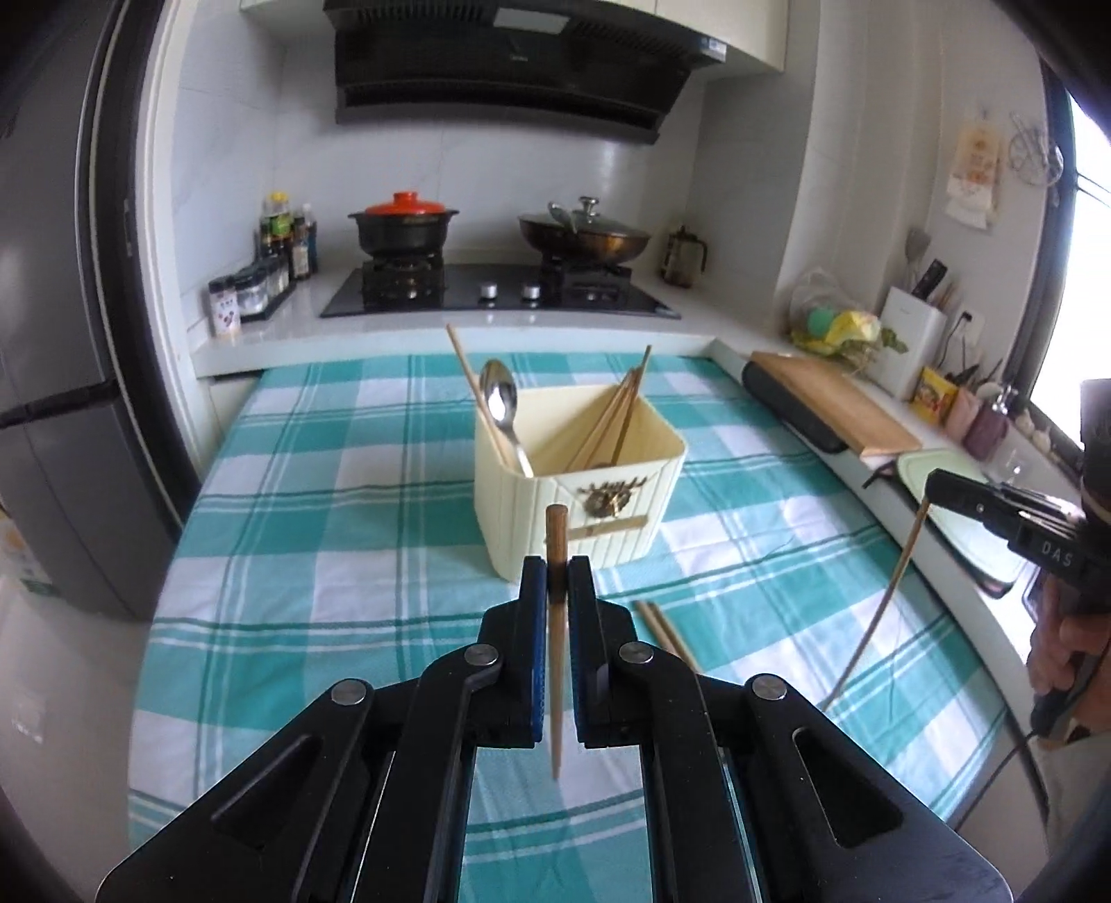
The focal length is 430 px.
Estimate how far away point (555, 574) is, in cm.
12.1
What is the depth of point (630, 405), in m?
0.415
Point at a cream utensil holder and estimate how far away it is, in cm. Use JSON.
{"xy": [615, 506], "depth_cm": 33.8}
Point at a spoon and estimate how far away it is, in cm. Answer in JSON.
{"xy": [495, 380], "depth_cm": 36.8}
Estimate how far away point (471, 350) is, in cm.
71.8
